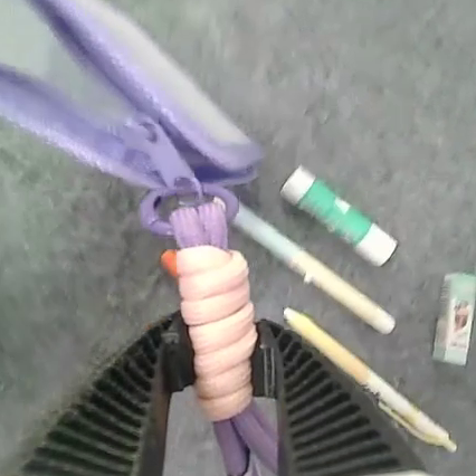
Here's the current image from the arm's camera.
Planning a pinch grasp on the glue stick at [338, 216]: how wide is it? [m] around 0.021 m
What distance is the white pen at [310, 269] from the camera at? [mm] around 333 mm
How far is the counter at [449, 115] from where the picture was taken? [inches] around 14.6 in
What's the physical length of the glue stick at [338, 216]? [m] around 0.086 m
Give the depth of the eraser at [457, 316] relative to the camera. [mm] around 336 mm
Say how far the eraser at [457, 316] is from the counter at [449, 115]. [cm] around 14.6 cm
